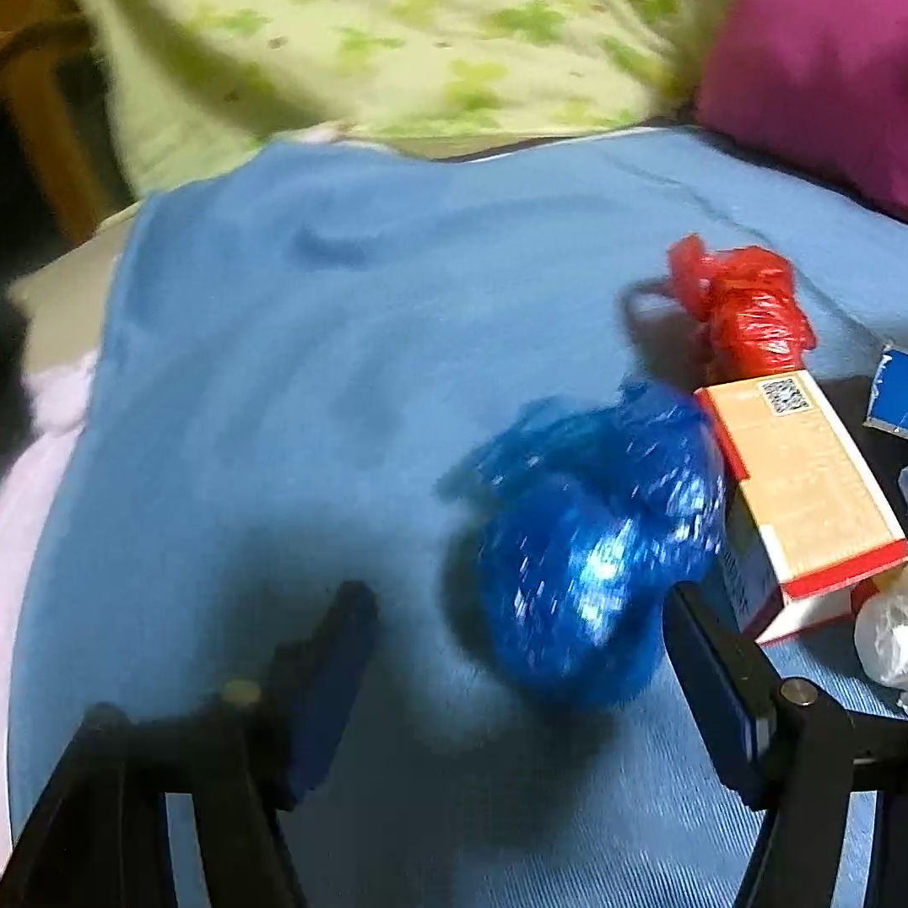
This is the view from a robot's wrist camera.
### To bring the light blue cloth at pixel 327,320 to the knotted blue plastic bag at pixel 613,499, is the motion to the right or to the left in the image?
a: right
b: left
a: right

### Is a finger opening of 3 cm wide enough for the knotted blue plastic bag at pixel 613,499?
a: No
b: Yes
a: No

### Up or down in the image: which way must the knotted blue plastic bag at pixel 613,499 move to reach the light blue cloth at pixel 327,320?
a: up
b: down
a: up

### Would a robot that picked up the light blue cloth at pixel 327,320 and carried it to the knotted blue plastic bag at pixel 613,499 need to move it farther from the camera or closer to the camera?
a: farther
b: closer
b: closer

